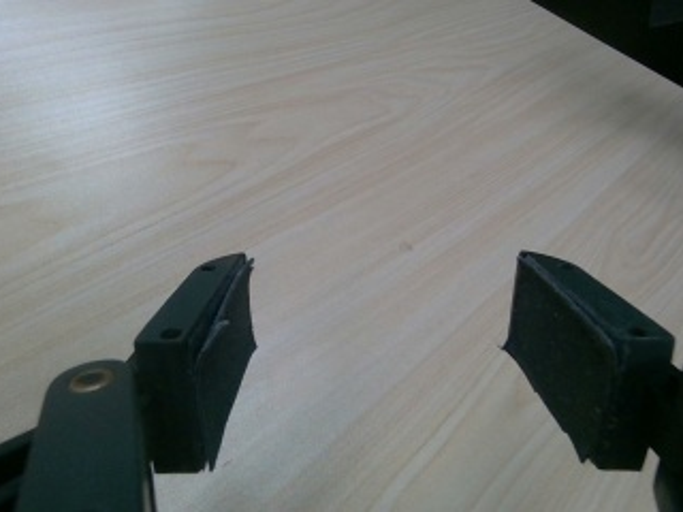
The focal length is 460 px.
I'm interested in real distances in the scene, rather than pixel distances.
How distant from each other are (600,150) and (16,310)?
351 mm

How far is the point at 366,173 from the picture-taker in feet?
0.82

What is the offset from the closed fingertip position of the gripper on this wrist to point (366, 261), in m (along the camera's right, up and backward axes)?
(0.002, 0.005, -0.097)

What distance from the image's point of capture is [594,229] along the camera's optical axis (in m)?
0.27

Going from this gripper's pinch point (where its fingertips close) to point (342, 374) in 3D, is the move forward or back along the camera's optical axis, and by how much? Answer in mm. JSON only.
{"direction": "forward", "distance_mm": 59}

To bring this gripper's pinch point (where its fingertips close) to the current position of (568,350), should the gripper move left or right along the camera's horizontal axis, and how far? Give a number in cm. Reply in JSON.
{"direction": "right", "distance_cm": 3.1}

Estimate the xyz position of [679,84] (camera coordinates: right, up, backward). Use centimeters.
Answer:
(33.2, 16.9, -45.5)

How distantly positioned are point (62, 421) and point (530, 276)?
0.278 ft

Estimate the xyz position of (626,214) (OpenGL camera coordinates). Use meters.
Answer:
(0.174, 0.025, -0.282)

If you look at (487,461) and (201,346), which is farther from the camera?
(487,461)

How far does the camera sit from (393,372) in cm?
17.9

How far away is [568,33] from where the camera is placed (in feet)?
1.50

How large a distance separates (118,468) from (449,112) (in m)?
0.30

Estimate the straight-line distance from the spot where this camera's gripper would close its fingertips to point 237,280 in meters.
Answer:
0.04

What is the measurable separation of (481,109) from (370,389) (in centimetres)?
23.0

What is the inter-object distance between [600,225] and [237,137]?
212 millimetres

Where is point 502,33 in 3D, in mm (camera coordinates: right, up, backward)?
(146, 203, -420)

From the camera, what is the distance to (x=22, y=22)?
0.26m

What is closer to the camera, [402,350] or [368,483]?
[368,483]

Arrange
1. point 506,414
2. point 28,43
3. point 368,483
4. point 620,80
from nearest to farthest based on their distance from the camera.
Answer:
1. point 368,483
2. point 506,414
3. point 28,43
4. point 620,80

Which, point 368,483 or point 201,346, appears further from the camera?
point 368,483

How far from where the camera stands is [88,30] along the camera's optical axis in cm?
27.3

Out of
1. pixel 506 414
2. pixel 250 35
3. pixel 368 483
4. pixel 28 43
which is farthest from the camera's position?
pixel 250 35

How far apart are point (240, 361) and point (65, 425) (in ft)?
0.13

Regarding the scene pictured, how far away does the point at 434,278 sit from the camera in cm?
21.4

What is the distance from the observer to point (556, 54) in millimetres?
417

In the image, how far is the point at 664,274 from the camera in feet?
0.83
